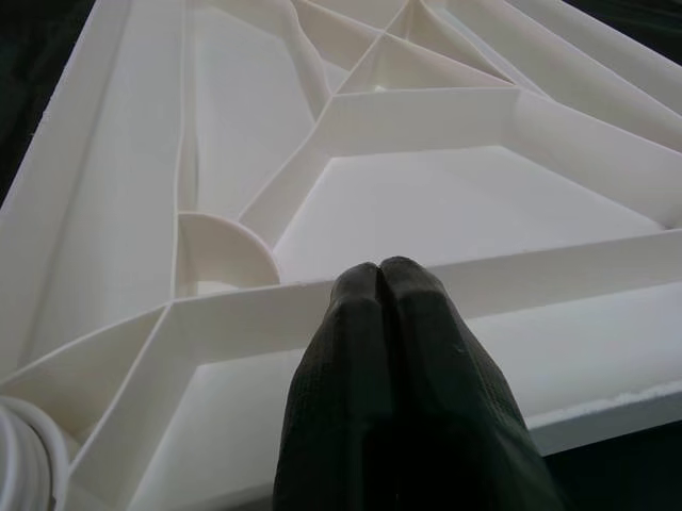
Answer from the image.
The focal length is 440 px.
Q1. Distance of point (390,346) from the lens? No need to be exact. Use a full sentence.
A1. Point (390,346) sits 3 in from the camera.

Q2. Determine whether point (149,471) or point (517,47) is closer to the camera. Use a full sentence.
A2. Between point (149,471) and point (517,47), the one that comes first in depth is point (149,471).

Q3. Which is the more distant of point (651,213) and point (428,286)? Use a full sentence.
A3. Looking at point (651,213) and point (428,286), the one further back is point (651,213).

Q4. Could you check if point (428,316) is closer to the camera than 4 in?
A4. Yes.

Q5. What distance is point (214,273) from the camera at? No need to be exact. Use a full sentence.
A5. The depth of point (214,273) is 6 in.

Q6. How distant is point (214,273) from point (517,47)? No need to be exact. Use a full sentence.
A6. The real-world distance between point (517,47) and point (214,273) is approximately 10 in.

